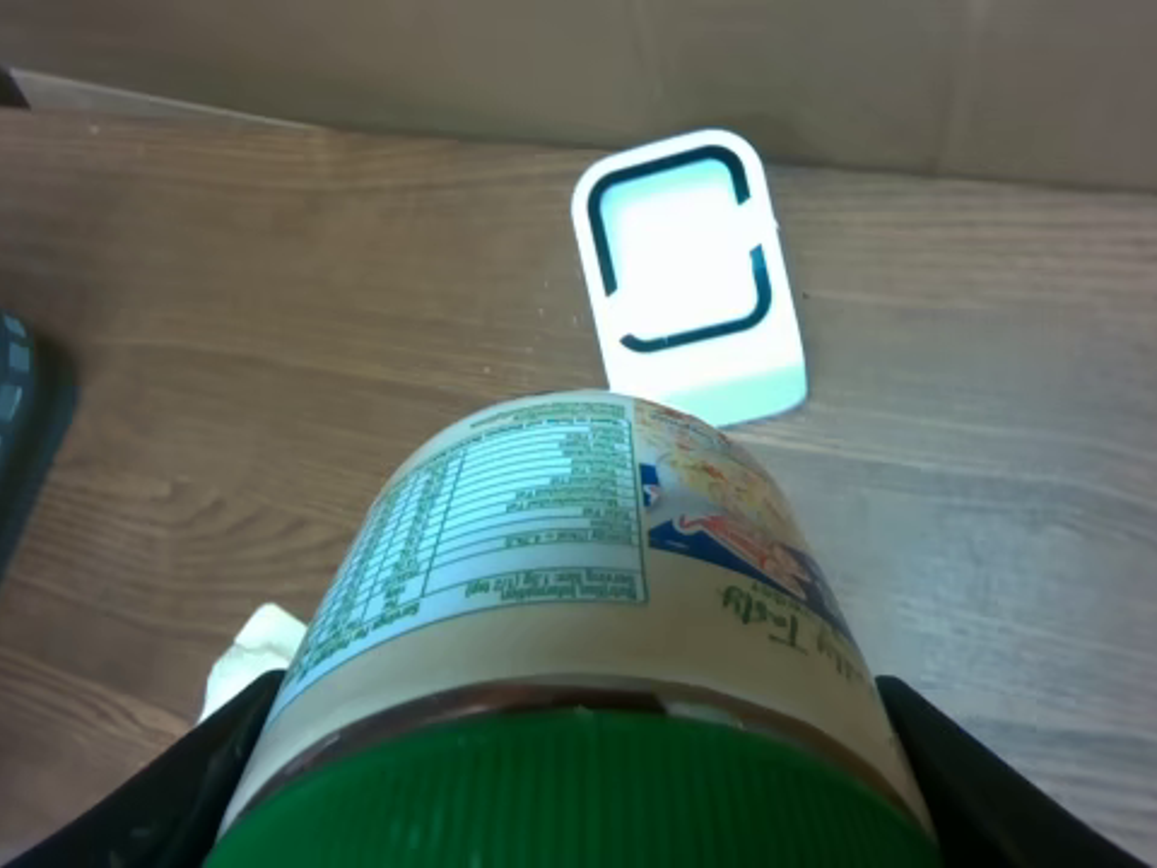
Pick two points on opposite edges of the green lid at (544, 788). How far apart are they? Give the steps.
Real span ≈ 4.8 cm
Endpoints: (285, 788), (866, 788)
Apparent span = 866 − 285 = 581 px
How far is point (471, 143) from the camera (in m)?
0.50
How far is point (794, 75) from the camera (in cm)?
37.9
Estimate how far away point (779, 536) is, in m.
0.09
